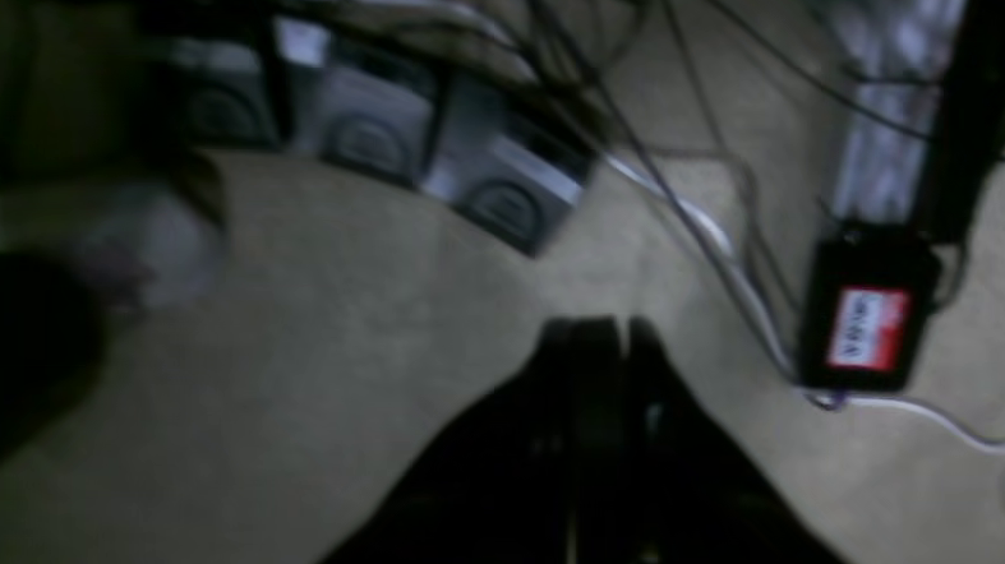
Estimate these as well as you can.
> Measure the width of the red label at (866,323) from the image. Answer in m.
The breadth of the red label at (866,323) is about 0.061 metres.
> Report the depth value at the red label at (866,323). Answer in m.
In this image, the depth of the red label at (866,323) is roughly 0.594 metres.
